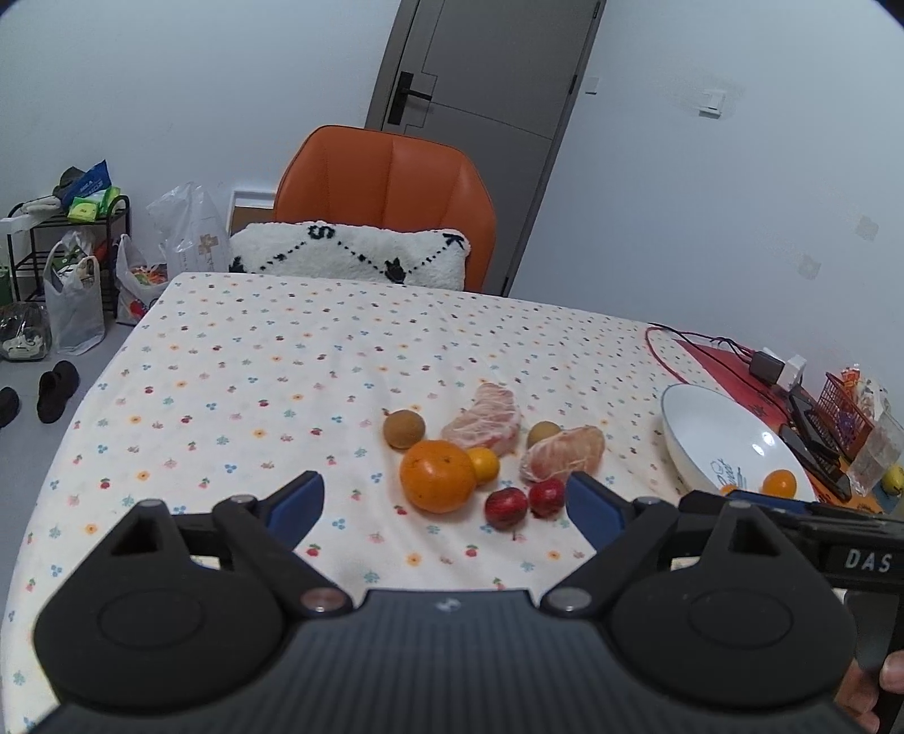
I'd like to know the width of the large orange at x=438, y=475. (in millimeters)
The large orange at x=438, y=475 measures 42 mm across.
